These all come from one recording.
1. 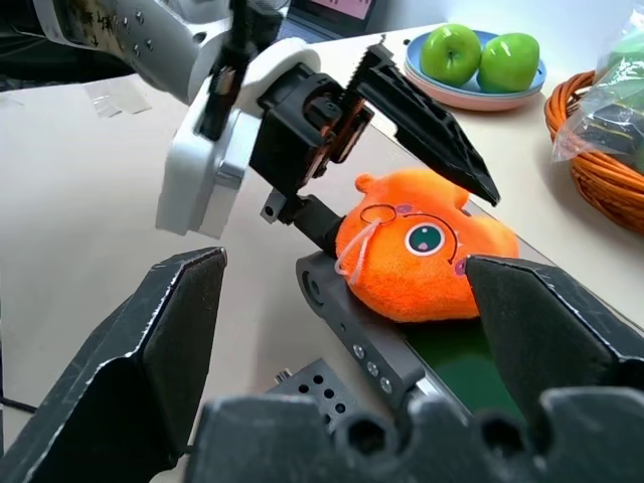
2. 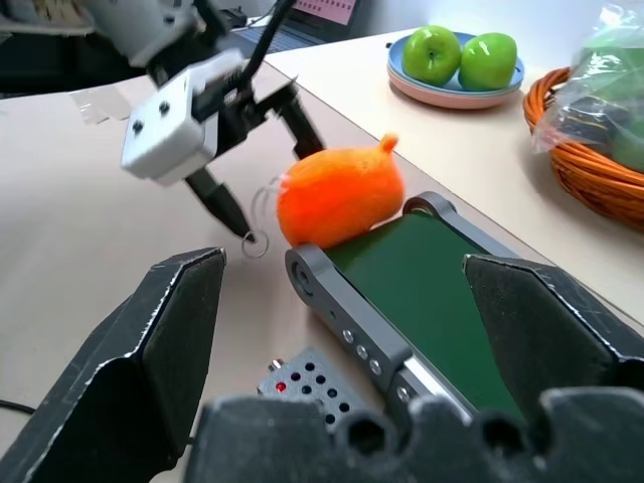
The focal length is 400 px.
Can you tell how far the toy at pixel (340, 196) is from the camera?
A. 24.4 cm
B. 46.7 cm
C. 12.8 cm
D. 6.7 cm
A
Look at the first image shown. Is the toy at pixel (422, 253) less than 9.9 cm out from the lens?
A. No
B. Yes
A
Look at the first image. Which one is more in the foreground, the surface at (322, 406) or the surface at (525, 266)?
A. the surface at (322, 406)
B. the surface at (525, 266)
B
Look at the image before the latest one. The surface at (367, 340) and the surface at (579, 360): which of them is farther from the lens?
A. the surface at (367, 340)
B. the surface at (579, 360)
A
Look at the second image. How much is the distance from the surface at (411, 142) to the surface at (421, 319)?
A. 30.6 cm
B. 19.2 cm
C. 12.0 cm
A
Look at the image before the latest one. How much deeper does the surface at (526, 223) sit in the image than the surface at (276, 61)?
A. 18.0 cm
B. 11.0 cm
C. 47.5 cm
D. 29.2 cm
A
